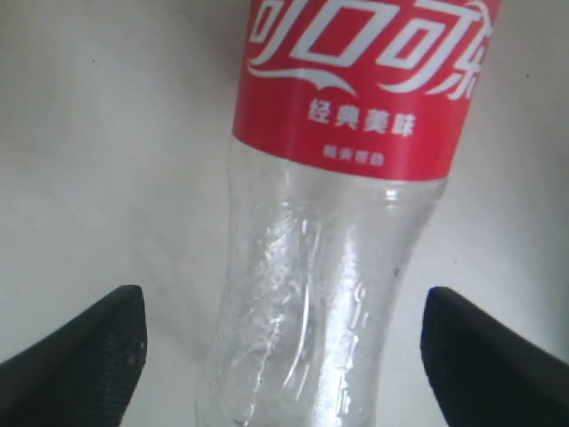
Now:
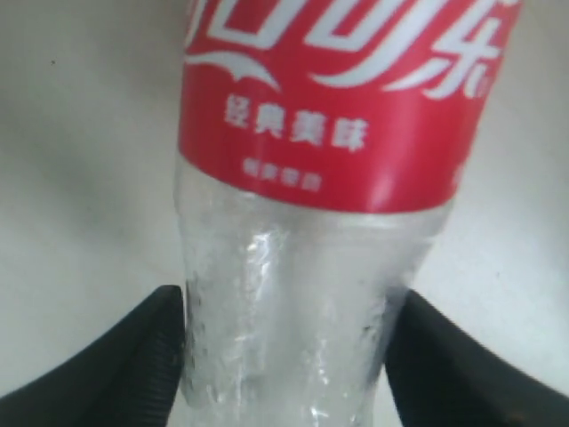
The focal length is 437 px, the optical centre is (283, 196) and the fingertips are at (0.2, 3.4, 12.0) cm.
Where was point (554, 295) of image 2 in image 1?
[504, 281]
